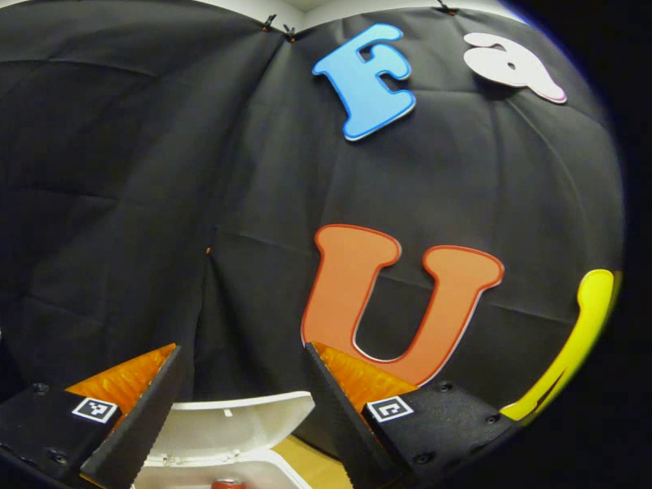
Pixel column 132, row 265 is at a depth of 0.440 m.
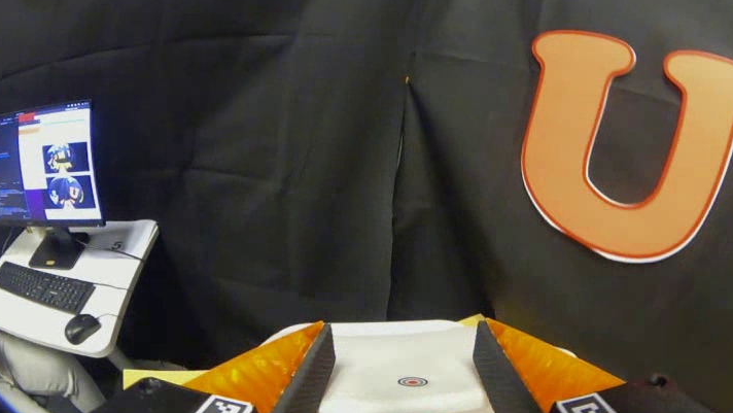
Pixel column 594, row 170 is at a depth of 0.324 m.
